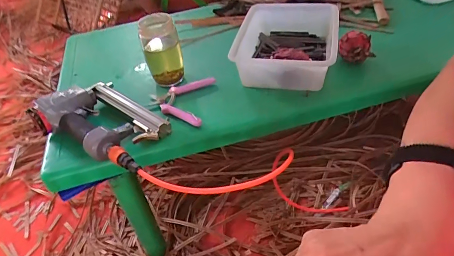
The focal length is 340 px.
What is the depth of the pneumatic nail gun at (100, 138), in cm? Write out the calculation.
Opposite edges: (34, 102), (170, 132)
Real span across the view ≈ 25.6 cm
Span in pixels = sqrt((170 - 34)^2 + (132 - 102)^2) = 139 px
Depth = focal length * real span / span in pixels = 340 * 25.6 / 139 = 62.6 cm
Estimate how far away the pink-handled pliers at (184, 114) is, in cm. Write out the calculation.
Opposite edges: (150, 96), (215, 80)
Real span across the view ≈ 13.7 cm
Span in pixels = sqrt((215 - 150)^2 + (96 - 80)^2) = 67 px
Depth = focal length * real span / span in pixels = 340 * 13.7 / 67 = 69.5 cm
